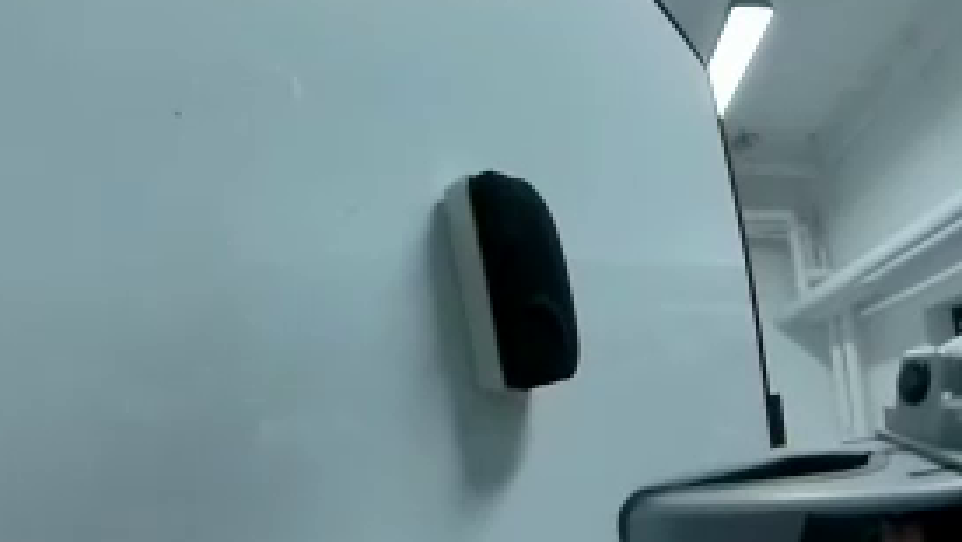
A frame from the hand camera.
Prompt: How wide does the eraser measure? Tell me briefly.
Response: Approximately 4.9 cm.

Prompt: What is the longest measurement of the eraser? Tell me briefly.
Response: 9.9 cm, roughly.

